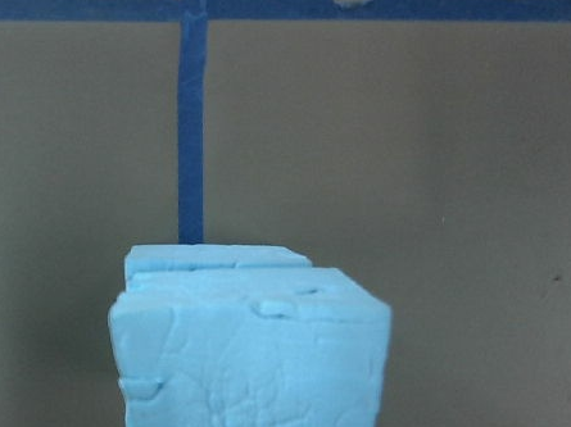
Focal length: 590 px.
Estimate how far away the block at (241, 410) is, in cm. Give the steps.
Real span ≈ 5.8 cm
Opposite edges: (126, 410), (376, 410)
Apparent span = 376 - 126 = 250 px
Distance = focal length × real span / apparent span = 590 × 5.8 / 250 = 13.7 cm
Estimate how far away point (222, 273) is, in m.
0.171
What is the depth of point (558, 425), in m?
0.257
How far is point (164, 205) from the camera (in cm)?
23.9
